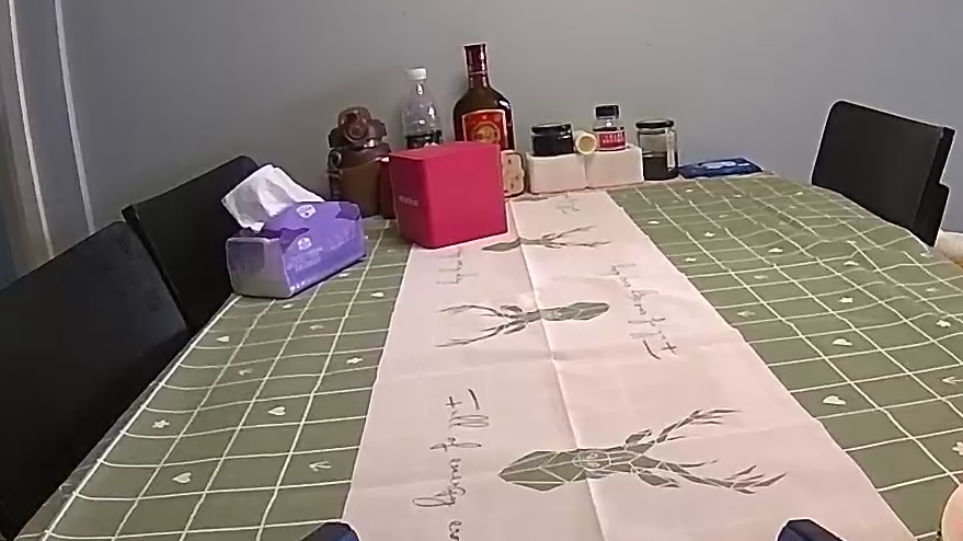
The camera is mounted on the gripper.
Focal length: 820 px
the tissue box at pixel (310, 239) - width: 9.3cm
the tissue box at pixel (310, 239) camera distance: 91.8cm
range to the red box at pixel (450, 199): 104.2cm
